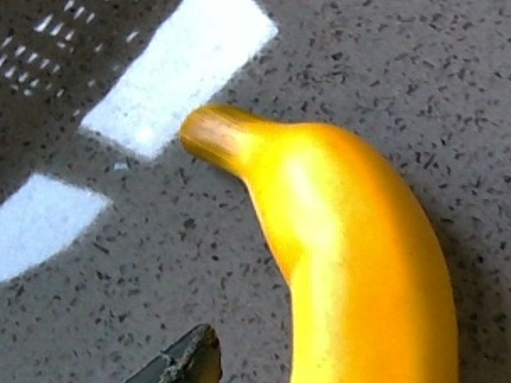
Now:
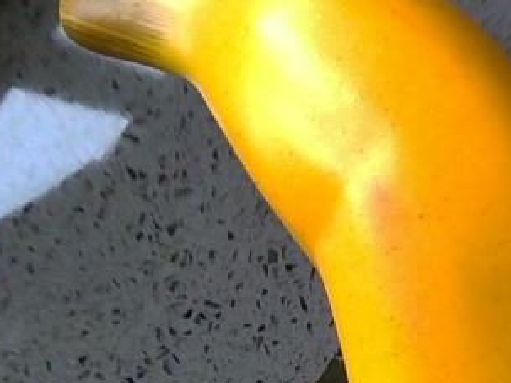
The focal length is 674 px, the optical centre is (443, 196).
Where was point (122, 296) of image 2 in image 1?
[78, 363]
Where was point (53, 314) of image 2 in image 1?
[25, 373]
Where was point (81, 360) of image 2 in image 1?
out of view
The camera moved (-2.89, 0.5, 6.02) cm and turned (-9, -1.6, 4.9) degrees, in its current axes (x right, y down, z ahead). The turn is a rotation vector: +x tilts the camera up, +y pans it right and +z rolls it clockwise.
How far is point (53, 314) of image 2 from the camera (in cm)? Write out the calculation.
Same point in image 1: (25, 373)
Lens distortion: too large to triangulate
Estimated depth: about 13.7 cm
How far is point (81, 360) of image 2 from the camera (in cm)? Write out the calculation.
Same point in image 1: out of view, so can't triangulate
Estimated depth: about 13.5 cm
